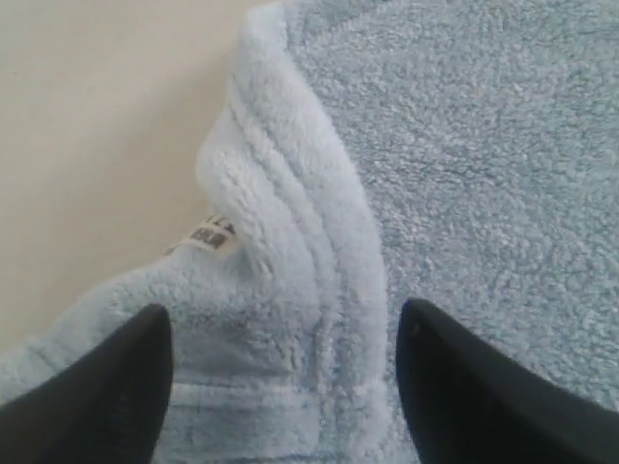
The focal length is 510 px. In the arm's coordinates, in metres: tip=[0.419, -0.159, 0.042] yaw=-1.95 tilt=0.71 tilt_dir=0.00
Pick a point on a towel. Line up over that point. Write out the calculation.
Towel: at (401, 149)
Going straight down, the gripper lands at: (333, 367)
Error right in the picture: about 0.025 m
Error up in the picture: about 0.080 m
Picture right, in the arm's axes = (cos(yaw), sin(yaw)) = (cos(-1.95), sin(-1.95)) = (-0.370, -0.929)
Picture up, in the arm's axes = (-sin(yaw), cos(yaw)) = (0.929, -0.370)
Move = error right * picture right + error up * picture up = 0.025 * (-0.370, -0.929) + 0.080 * (0.929, -0.370) = (0.065, -0.053) m
Goal = tip + move = (0.419, -0.159) + (0.065, -0.053) = (0.484, -0.212) m
Length of the move = sqrt(0.065^2 + (-0.053)^2) = 0.084 m
Lined up to begin with (within 0.02 m)? 0.084 >= 0.02, so no
